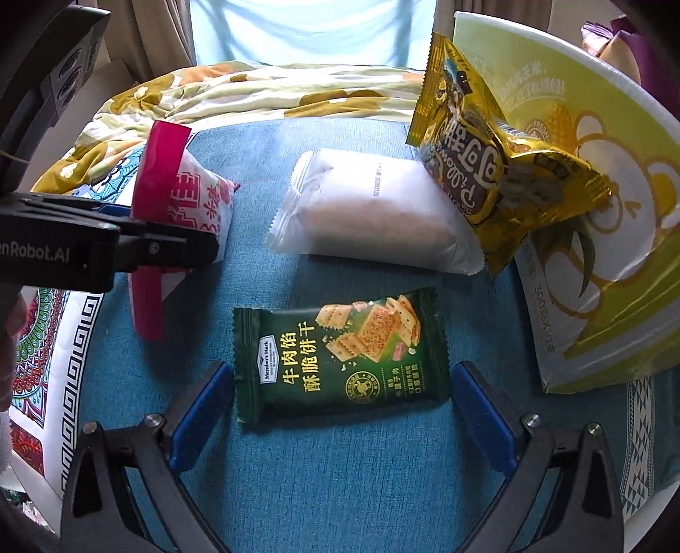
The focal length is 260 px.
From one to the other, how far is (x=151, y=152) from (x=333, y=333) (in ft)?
0.338

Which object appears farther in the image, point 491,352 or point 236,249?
point 236,249

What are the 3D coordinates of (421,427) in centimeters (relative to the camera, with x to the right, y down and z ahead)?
(3.5, 5.8, 9.6)

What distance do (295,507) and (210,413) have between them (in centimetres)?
5.3

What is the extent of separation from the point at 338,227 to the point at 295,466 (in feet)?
0.345

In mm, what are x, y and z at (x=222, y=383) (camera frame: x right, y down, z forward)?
(-48, 38, 94)

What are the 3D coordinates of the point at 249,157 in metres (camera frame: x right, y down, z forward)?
(-0.071, -0.104, 0.177)

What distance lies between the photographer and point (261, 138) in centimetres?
19.0

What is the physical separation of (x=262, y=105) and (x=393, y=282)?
723mm

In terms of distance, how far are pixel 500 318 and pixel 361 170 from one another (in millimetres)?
103

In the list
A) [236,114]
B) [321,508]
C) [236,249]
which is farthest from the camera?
[236,114]

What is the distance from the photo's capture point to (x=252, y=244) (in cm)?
13.9

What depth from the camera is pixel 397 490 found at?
8.3 cm

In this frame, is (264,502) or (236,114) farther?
(236,114)

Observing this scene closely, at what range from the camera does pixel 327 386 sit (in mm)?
101

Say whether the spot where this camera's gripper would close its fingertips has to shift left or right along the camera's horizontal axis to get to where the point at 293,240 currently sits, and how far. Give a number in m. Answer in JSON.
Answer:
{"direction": "left", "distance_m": 0.023}

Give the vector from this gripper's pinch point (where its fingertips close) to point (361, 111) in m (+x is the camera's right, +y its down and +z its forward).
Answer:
(0.047, -0.436, 0.352)

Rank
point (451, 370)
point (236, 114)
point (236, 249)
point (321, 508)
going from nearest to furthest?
point (321, 508), point (451, 370), point (236, 249), point (236, 114)

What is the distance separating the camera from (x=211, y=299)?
12.6 cm

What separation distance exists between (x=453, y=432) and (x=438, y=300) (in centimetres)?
6.2

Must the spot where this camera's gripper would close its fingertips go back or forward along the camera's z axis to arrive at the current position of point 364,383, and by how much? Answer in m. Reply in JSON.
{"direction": "back", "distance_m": 0.027}

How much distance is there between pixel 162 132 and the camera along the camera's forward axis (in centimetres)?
6.4

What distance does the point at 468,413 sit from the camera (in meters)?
0.088

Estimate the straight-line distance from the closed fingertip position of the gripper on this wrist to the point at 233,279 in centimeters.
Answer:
7.2

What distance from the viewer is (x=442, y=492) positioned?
0.080 m

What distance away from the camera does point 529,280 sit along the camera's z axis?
0.119 m

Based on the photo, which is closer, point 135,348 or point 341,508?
point 341,508
